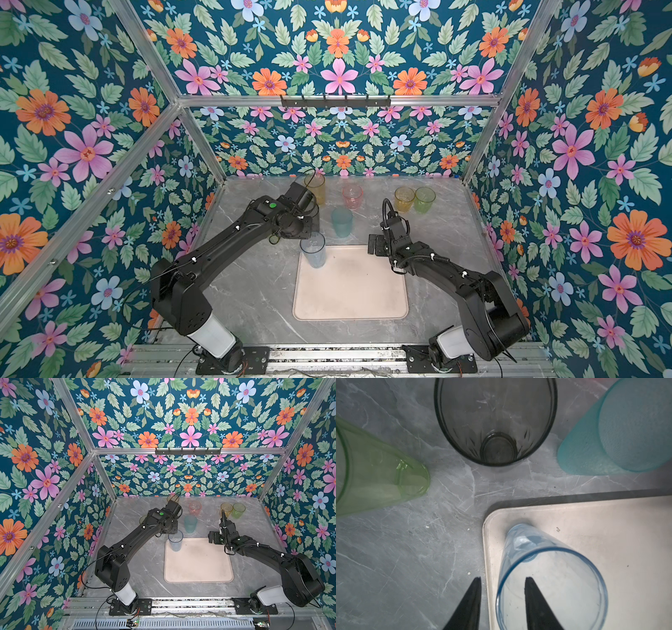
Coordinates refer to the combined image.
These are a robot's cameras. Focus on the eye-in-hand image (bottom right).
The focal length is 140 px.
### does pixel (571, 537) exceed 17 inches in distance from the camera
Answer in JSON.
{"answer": false}

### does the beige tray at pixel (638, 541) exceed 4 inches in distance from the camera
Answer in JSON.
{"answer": true}

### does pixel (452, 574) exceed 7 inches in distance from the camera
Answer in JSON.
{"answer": true}

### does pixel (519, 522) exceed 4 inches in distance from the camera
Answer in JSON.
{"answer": true}

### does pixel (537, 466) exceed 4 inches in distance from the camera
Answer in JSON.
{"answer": true}

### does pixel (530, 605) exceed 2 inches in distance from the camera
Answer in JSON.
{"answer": true}

